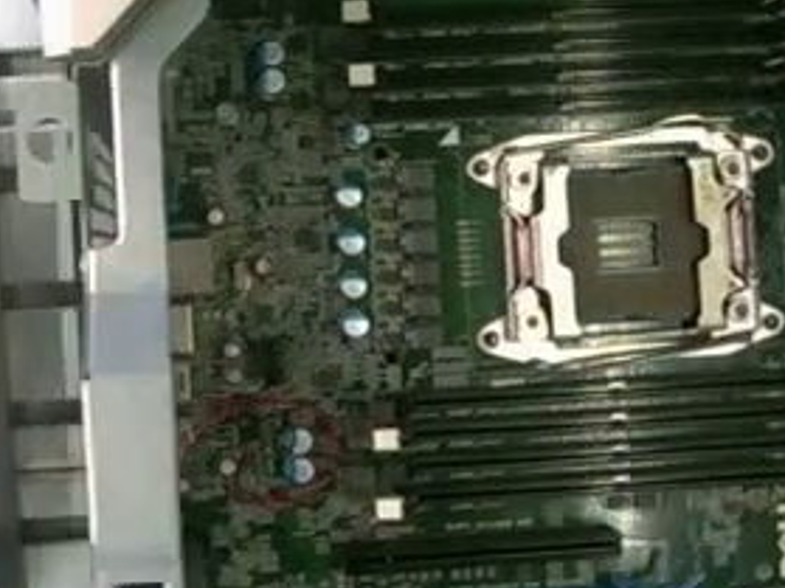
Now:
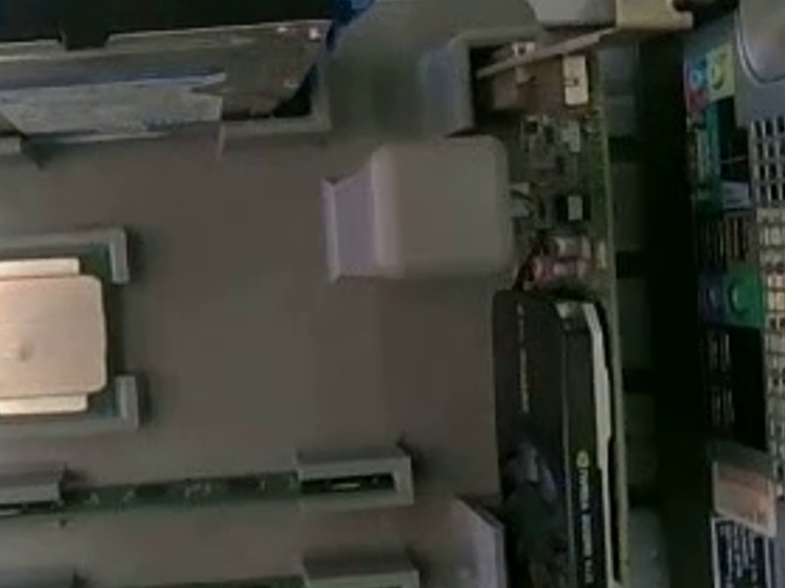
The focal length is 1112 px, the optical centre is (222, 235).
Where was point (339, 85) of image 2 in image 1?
out of view
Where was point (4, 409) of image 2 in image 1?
out of view
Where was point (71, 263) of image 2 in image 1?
out of view
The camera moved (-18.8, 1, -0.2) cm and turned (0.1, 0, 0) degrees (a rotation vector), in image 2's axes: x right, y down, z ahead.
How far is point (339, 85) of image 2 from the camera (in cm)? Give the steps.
In image 1: out of view, so can't triangulate
Estimated depth: about 37.1 cm
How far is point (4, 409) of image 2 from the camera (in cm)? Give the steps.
In image 1: out of view, so can't triangulate
Estimated depth: about 35.4 cm
